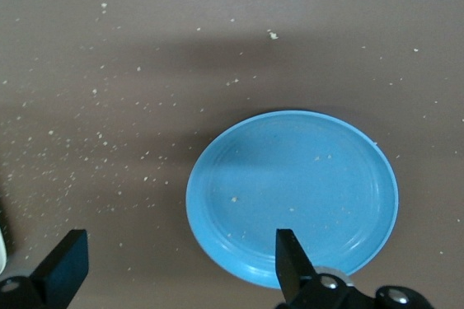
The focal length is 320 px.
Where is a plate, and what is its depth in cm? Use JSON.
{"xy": [302, 172], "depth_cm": 31.2}
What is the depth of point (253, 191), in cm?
32.6
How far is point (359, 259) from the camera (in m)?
0.316
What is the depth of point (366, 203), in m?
0.309
